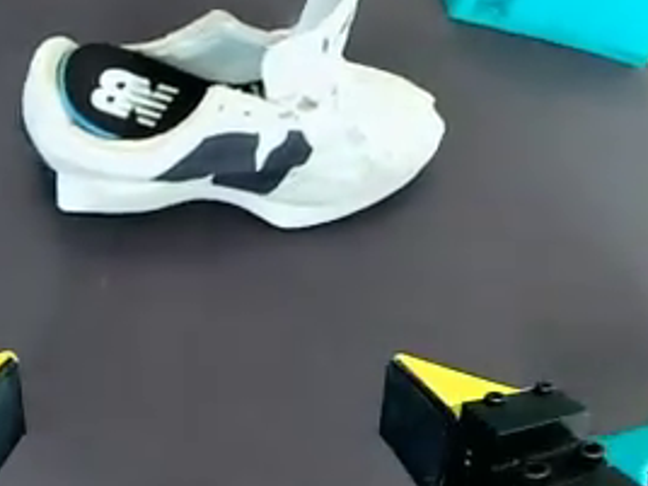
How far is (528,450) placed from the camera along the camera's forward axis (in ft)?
0.249

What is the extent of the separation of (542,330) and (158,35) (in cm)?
40.4

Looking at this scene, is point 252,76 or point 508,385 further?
point 508,385

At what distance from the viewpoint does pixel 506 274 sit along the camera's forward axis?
396 millimetres

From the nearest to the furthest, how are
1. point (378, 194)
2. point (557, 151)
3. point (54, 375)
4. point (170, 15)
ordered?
point (54, 375) → point (378, 194) → point (170, 15) → point (557, 151)

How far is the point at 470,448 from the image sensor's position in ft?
0.270

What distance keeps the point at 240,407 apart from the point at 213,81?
0.211 metres

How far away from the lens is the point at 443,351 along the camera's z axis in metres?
0.363

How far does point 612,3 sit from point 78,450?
2.048ft

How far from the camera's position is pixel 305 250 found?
1.180ft

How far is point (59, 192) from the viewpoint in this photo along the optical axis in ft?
1.011

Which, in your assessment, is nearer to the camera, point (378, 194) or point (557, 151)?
point (378, 194)

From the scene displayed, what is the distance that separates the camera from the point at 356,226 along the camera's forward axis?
37.5 centimetres

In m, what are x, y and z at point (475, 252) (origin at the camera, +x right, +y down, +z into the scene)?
(0.121, 0.010, 0.394)

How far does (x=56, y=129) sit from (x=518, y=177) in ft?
1.214

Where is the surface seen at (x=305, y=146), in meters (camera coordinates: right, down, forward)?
(-0.011, -0.060, 0.312)

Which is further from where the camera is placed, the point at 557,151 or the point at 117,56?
the point at 557,151

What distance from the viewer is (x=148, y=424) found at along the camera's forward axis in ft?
0.976

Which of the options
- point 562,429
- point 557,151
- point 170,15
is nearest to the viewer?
point 562,429

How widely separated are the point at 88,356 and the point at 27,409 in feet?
0.184

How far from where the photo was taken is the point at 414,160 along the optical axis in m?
0.351

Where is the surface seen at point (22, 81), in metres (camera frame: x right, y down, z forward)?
(-0.239, -0.129, 0.341)

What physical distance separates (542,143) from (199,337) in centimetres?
35.3
